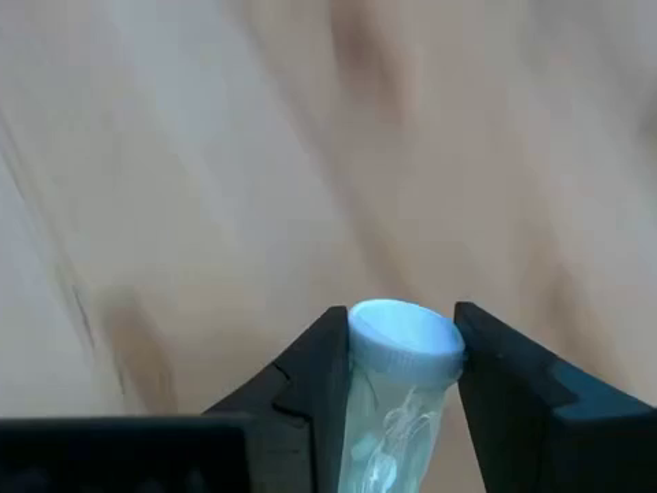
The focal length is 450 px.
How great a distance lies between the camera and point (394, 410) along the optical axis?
0.094 metres

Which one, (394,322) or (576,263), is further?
(576,263)

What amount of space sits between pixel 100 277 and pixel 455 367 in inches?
4.38

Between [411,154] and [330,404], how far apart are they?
0.094 metres

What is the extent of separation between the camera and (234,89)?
0.484 ft

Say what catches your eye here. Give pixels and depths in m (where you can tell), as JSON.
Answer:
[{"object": "clear medicine bottle", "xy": [386, 427]}, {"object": "white cap", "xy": [400, 333], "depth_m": 0.092}]

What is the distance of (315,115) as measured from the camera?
0.146m

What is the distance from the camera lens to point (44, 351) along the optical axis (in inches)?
5.56

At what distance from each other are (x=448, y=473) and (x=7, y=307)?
145 millimetres

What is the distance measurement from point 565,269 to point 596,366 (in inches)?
1.28

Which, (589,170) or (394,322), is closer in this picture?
(394,322)

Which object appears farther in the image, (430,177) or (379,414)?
(430,177)

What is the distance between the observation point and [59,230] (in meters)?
0.145

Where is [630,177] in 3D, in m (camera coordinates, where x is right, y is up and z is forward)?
(0.102, 0.023, 0.141)

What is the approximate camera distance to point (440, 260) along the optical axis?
0.461 feet

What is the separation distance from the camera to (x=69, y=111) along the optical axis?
0.148m

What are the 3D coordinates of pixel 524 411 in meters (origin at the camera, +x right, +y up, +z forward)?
(0.029, -0.025, 0.064)

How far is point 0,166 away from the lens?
147mm
